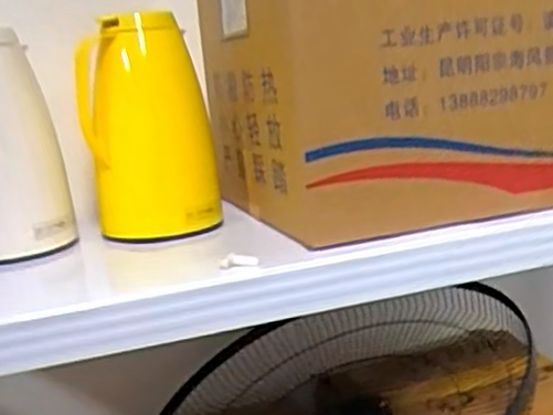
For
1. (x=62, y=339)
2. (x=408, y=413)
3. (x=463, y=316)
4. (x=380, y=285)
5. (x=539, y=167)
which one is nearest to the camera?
(x=62, y=339)

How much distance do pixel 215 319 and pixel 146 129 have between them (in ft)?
0.975

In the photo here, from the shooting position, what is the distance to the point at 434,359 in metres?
1.104

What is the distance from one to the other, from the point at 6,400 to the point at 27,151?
0.405m

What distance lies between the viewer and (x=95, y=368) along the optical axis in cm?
109.3

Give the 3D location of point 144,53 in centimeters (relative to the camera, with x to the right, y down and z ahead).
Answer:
(-15.9, -18.4, 92.2)

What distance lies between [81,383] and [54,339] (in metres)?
0.463

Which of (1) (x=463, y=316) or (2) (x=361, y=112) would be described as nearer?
(2) (x=361, y=112)

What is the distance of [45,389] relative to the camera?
1117mm

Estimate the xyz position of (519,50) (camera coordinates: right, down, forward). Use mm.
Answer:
(245, -159, 798)

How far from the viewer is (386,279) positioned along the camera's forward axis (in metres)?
0.769

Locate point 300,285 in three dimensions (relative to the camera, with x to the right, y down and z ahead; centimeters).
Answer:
(2.3, 7.5, 73.7)

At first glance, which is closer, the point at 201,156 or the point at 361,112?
the point at 361,112

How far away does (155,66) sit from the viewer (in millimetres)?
926

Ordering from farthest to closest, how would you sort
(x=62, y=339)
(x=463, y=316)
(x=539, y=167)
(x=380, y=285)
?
(x=463, y=316) → (x=539, y=167) → (x=380, y=285) → (x=62, y=339)

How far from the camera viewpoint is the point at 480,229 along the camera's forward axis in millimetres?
838

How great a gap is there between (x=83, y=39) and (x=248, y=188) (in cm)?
27.6

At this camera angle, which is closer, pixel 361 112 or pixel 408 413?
pixel 361 112

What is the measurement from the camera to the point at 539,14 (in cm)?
81.3

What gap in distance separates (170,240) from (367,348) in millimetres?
377

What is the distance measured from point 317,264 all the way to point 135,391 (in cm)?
49.1

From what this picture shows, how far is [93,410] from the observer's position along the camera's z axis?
113.4cm

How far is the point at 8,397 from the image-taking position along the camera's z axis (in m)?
1.120
